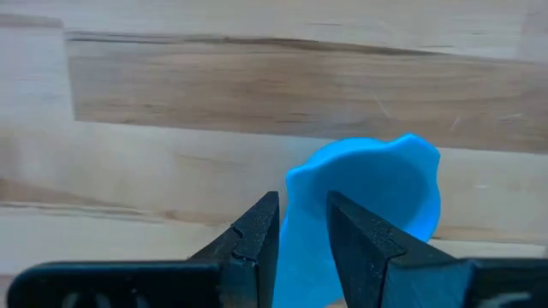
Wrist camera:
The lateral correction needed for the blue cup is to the right.
